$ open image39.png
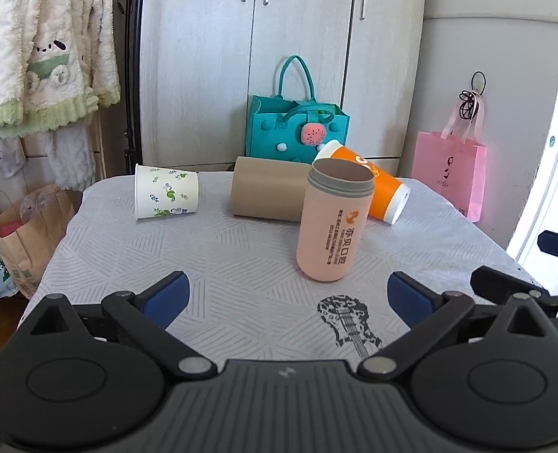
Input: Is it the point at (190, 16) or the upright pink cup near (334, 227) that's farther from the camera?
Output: point at (190, 16)
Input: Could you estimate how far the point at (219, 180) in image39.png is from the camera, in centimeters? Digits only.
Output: 49.3
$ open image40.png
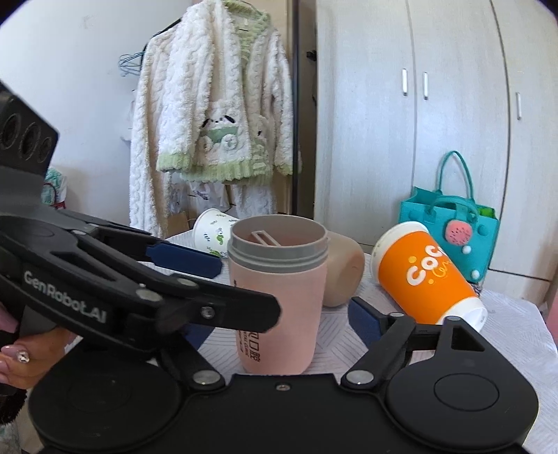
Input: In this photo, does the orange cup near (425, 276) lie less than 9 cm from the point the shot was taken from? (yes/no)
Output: no
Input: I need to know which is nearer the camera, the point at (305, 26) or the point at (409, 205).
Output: point at (409, 205)
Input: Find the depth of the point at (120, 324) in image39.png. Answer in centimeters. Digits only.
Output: 7.7
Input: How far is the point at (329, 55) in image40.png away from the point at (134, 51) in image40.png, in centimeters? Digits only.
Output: 110.9
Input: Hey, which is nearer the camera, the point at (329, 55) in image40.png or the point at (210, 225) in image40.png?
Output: point at (210, 225) in image40.png
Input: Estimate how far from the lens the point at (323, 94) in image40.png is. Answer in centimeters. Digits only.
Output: 81.5
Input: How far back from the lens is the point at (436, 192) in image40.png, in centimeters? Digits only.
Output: 71.7
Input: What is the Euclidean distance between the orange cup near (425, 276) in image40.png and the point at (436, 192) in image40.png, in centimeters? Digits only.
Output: 64.5
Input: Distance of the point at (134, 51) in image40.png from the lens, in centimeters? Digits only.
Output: 97.3
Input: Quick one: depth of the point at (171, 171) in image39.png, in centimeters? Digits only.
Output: 37.4
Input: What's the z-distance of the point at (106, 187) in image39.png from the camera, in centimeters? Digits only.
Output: 43.5
